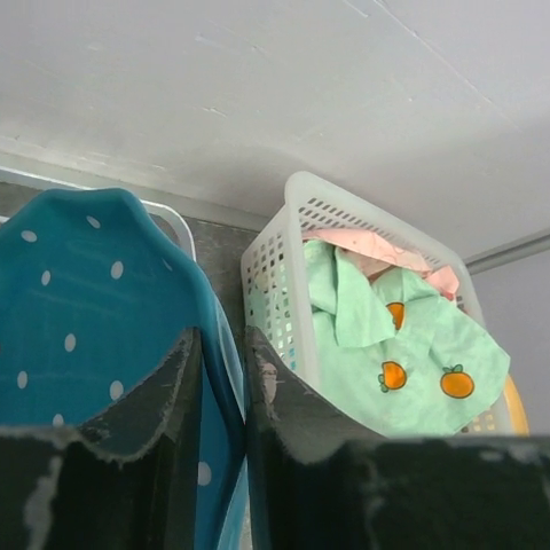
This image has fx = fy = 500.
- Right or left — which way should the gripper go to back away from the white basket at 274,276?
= left
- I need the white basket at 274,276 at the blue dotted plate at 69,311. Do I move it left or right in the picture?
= left
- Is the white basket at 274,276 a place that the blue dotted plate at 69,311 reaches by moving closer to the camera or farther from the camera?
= farther
